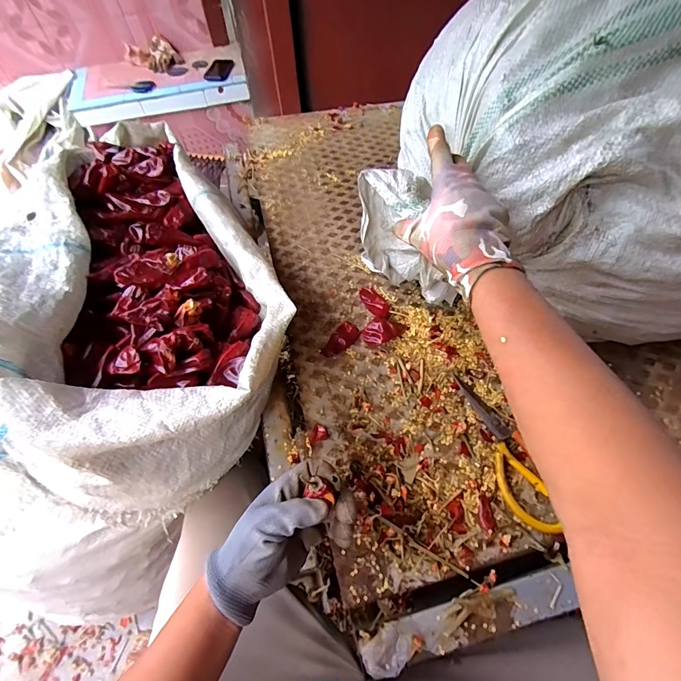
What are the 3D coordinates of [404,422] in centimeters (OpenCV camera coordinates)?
(7.6, 9.8, 43.7)

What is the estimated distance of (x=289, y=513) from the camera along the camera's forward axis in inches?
11.22

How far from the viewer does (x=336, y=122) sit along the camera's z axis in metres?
0.768

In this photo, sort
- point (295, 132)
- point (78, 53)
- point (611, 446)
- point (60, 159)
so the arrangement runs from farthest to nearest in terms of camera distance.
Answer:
point (78, 53), point (295, 132), point (60, 159), point (611, 446)

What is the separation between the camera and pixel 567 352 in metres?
0.236

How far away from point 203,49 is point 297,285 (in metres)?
1.177

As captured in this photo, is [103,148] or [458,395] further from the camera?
[103,148]

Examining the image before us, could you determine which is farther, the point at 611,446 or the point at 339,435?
the point at 339,435

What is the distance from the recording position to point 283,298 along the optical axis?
14.84 inches

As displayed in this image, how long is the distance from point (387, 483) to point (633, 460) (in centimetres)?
24.0

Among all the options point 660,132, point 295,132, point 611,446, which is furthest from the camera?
point 295,132

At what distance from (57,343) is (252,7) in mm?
1033

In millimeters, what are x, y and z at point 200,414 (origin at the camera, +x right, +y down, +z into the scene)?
(-114, 60, 301)

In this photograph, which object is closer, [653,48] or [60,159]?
[653,48]

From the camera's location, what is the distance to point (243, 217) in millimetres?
631

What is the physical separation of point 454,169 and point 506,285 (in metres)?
0.123

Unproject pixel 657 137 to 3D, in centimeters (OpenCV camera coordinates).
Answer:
(24.4, -15.7, 28.3)

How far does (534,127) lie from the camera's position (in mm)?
324

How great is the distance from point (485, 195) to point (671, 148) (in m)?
0.140

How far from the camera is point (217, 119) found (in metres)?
1.281

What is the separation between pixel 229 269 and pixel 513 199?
379 mm

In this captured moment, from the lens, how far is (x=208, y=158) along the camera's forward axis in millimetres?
1158

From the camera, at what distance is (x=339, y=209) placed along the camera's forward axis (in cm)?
63.8
